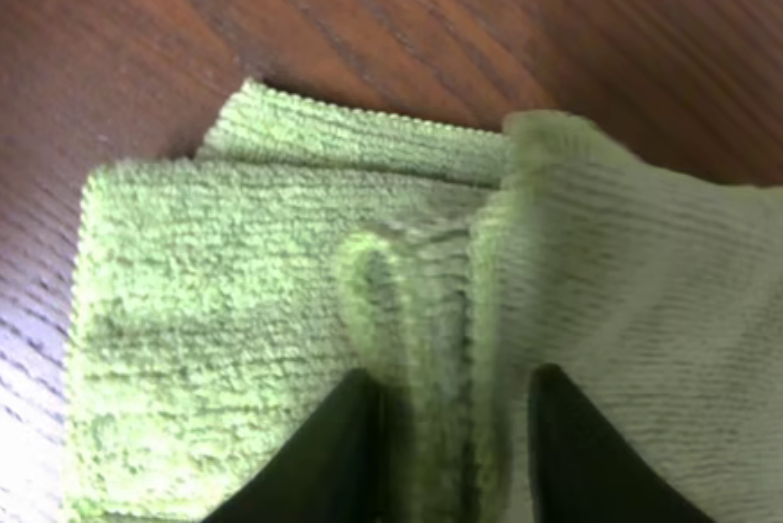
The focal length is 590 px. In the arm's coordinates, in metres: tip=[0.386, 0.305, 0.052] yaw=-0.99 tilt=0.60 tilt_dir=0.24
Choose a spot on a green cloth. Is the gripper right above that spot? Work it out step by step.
Green cloth: at (419, 250)
Where the gripper would land: (398, 359)
Error right in the picture ≈ -0.003 m
Error up in the picture ≈ 0.027 m
Picture right, in the arm's axes = (cos(yaw), sin(yaw)) = (cos(-0.99), sin(-0.99)) = (0.549, -0.836)
Picture up, in the arm's axes = (-sin(yaw), cos(yaw)) = (0.836, 0.549)
Move = error right * picture right + error up * picture up = -0.003 * (0.549, -0.836) + 0.027 * (0.836, 0.549) = (0.021, 0.017) m
Goal = tip + move = (0.386, 0.305) + (0.021, 0.017) = (0.407, 0.322) m
Length of the move = sqrt(0.021^2 + 0.017^2) = 0.027 m
Lined up (within 0.02 m)? 0.027 >= 0.02, so no
